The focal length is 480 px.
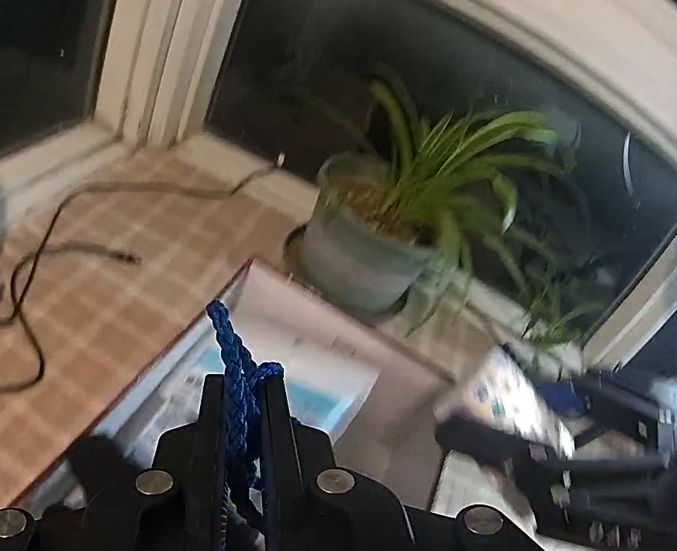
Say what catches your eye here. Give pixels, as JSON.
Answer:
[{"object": "open maroon box", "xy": [230, 293]}, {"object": "blue braided cord", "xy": [232, 348]}]

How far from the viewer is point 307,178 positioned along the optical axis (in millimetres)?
632

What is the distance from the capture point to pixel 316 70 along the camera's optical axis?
546 mm

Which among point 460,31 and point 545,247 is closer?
point 460,31

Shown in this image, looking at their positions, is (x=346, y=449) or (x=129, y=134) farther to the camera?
(x=129, y=134)

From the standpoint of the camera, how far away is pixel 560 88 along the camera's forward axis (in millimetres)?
476

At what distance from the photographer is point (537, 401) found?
0.717ft

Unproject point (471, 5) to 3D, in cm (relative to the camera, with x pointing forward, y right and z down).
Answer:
(42.8, 15.2, -27.5)

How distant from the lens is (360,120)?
1.861ft

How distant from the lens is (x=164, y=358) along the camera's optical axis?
26.2cm

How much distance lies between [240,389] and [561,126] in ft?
1.710

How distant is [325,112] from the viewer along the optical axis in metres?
0.572

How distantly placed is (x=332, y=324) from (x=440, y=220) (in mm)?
129

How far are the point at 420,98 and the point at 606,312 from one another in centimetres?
39.3

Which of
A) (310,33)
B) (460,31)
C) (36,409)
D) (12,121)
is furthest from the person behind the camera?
(310,33)

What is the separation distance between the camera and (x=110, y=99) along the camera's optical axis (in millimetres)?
515

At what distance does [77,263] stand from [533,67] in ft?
1.727

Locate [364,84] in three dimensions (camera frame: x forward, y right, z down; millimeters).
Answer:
(541, 37, -228)
